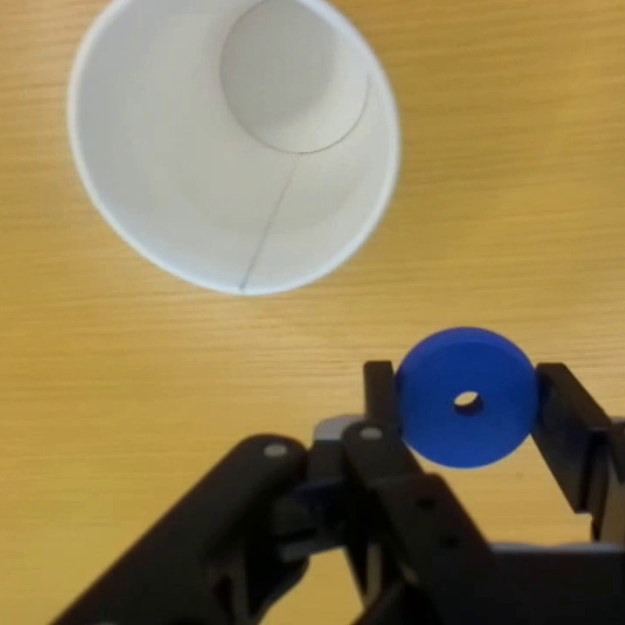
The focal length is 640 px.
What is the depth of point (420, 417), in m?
0.164
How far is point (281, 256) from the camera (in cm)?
20.0
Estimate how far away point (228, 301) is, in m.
0.325
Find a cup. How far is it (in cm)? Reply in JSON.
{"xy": [234, 115], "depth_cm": 27.0}
